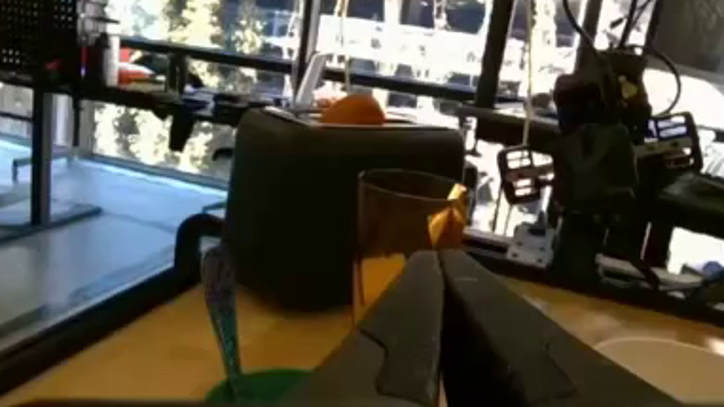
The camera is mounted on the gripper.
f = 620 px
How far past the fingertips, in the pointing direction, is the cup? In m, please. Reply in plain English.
Still 0.307 meters.
